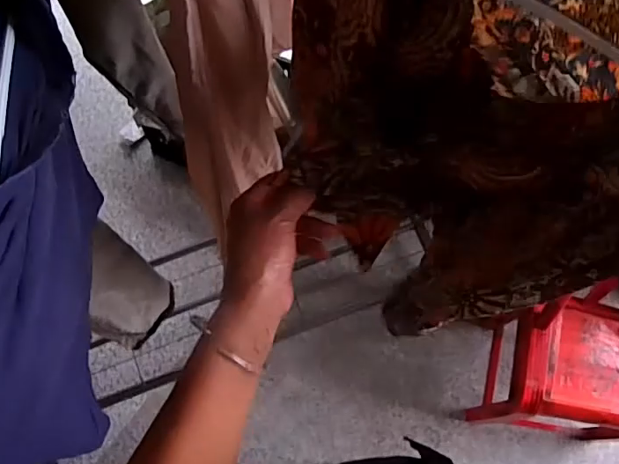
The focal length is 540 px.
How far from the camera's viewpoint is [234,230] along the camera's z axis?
41.5cm

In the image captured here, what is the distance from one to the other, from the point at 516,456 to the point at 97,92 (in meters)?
1.76

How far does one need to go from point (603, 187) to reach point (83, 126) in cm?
165.9

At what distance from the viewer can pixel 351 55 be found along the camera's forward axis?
406 mm

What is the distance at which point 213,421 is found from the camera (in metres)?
0.35

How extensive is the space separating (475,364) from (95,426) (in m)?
1.25

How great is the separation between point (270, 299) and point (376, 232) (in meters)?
0.13

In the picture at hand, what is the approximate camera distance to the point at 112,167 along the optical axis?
1.60m

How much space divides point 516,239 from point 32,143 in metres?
0.36

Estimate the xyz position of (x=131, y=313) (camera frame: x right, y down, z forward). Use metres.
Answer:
(-0.274, 0.116, 0.795)

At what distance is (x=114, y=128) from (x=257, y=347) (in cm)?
148.3

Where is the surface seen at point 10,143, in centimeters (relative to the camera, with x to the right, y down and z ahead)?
(-17.8, -5.9, 28.5)

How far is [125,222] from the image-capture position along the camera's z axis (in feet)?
4.92

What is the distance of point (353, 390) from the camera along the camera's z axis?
4.436 ft

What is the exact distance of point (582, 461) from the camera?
4.249 ft

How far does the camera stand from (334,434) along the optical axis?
1.32 metres

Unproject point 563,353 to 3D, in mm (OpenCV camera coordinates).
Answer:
(558, 255, 1076)

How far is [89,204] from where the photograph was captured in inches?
16.03
